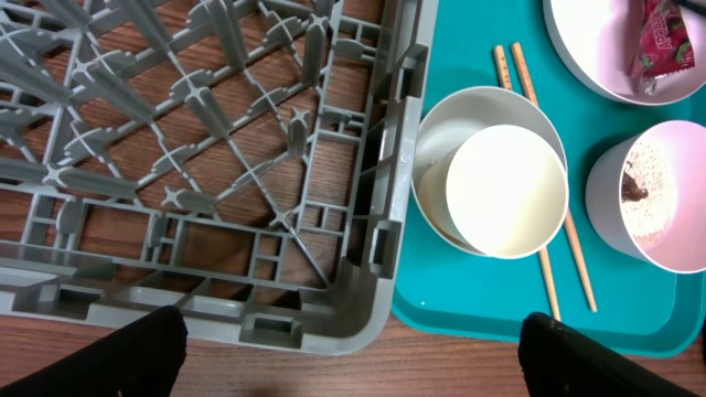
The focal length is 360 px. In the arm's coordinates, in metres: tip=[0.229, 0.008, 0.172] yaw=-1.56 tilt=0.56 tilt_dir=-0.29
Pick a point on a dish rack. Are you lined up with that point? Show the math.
Dish rack: at (222, 166)
Going straight down, the gripper lands at: (310, 262)
Error right in the image ≈ -0.064 m
Error up in the image ≈ 0.071 m
Image right, in the arm's axes = (cos(yaw), sin(yaw)) = (cos(-1.56), sin(-1.56)) = (0.011, -1.000)
Image up, in the arm's axes = (-sin(yaw), cos(yaw)) = (1.000, 0.011)
Move = error right × image right + error up × image up = -0.064 × (0.011, -1.000) + 0.071 × (1.000, 0.011) = (0.070, 0.065) m
New position = tip + move = (0.229, 0.008) + (0.070, 0.065) = (0.299, 0.073) m
Length of the move = √(0.070² + 0.065²) = 0.096 m
Lined up (within 0.02 m)? 0.096 ≥ 0.02, so no
